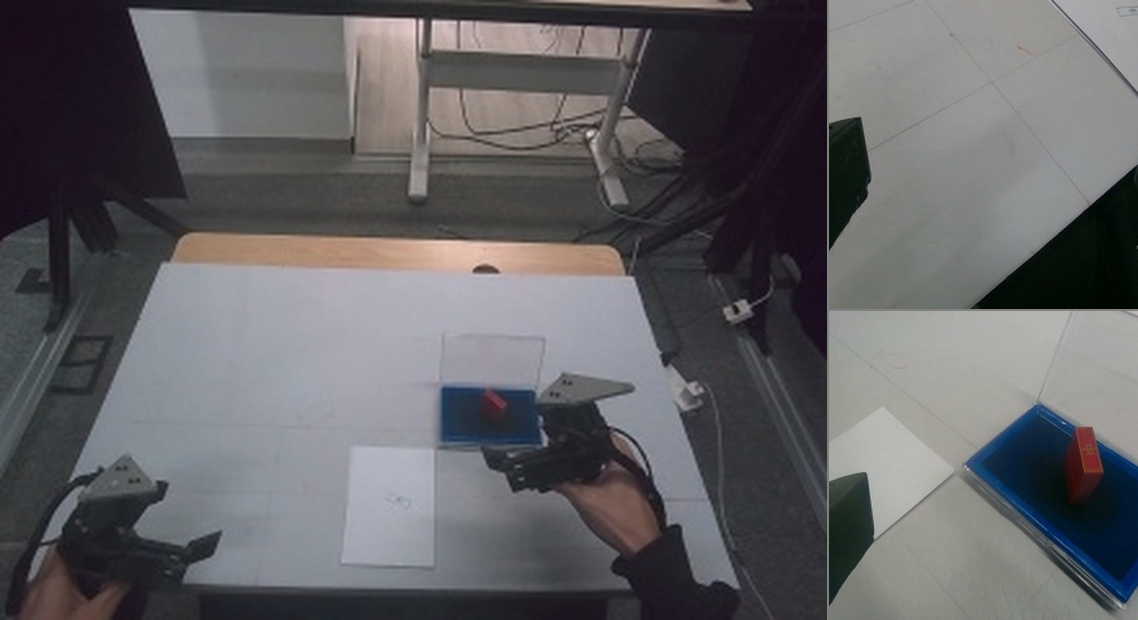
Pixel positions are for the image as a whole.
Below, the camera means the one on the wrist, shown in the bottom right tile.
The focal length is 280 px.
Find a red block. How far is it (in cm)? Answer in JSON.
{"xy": [1083, 464], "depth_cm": 15.1}
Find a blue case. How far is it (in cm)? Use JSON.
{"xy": [1034, 471], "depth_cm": 20.0}
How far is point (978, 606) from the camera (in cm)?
17.0
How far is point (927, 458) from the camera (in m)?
0.231
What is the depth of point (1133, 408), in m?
0.245
